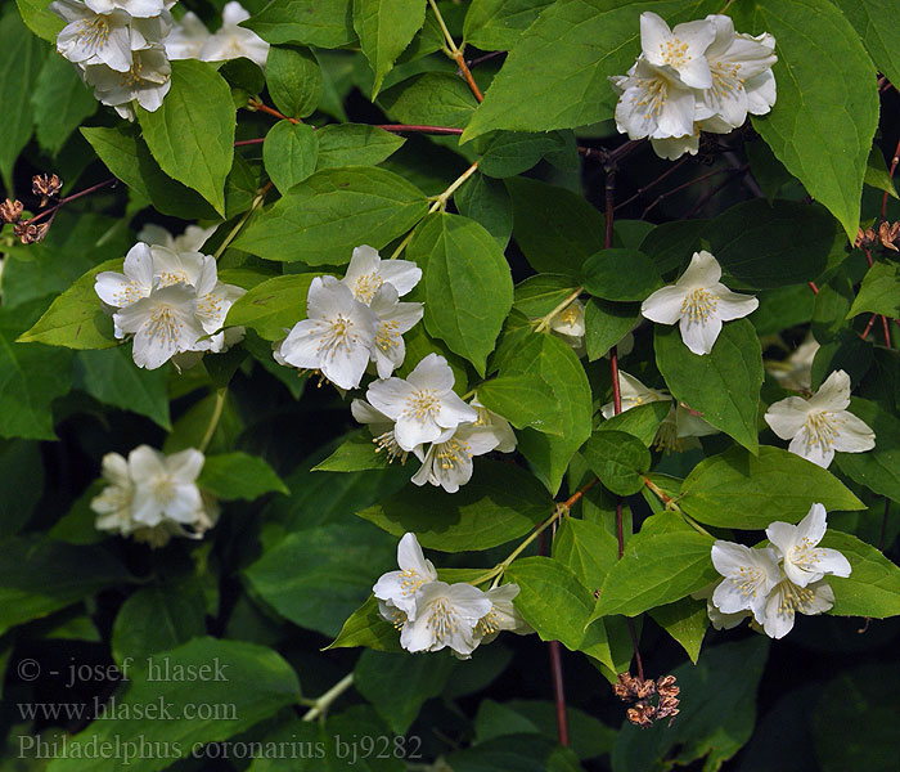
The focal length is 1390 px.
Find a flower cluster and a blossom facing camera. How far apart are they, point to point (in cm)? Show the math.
Flower cluster: pixel (693, 82), depth ≈ 34.7 cm
Blossom facing camera: pixel (698, 304), depth ≈ 38.4 cm
Offset across the image ≈ 5.4 cm
Depth offset = 38.4 - 34.7 = 3.7 cm
Total distance = sqrt(offset across the image^2 + depth offset^2) = sqrt(5.4^2 + 3.7^2) = 6.5 cm
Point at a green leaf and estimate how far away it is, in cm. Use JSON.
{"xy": [334, 218], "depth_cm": 37.9}
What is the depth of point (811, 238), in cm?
39.0
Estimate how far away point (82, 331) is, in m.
0.387
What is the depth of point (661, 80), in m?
0.350
